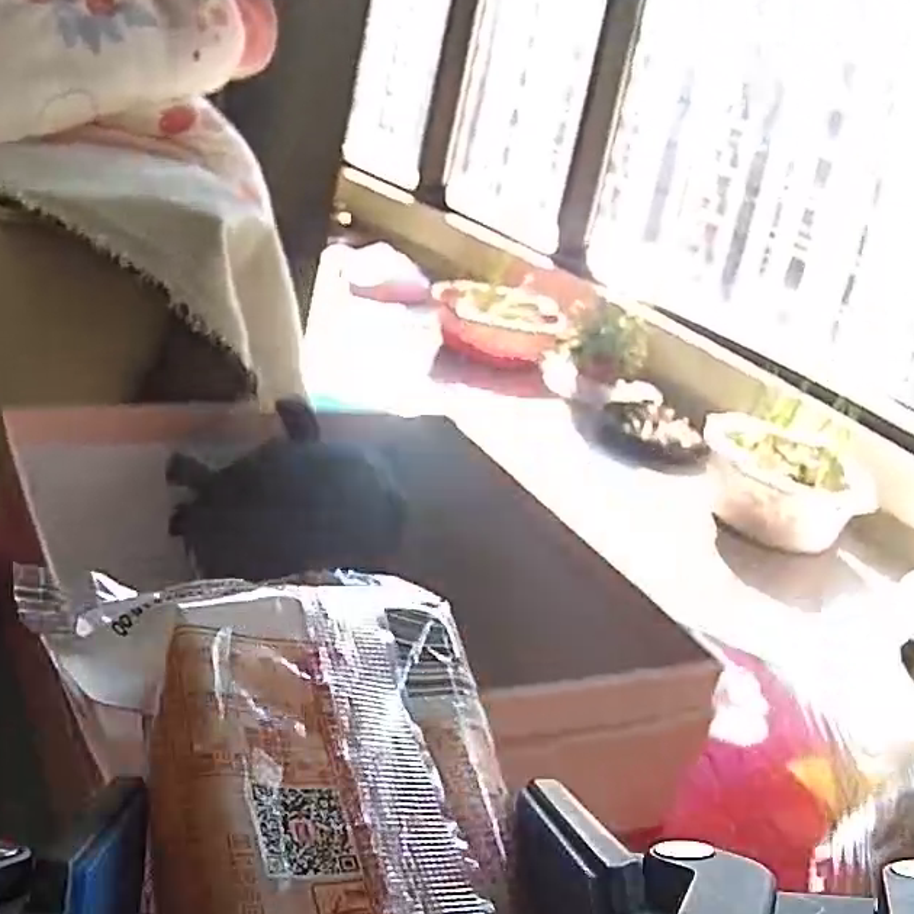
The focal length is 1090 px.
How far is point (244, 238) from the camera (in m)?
0.519
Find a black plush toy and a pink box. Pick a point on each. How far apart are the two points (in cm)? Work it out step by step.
Black plush toy: pixel (308, 501), depth ≈ 39.0 cm
Pink box: pixel (598, 691), depth ≈ 30.0 cm
Gap across the image ≈ 10.1 cm
Depth gap = 39.0 − 30.0 = 9.0 cm
Total distance = √(gap across the image² + depth gap²) = √(10.1² + 9.0²) = 13.5 cm
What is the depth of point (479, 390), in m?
2.357
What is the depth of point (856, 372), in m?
2.196
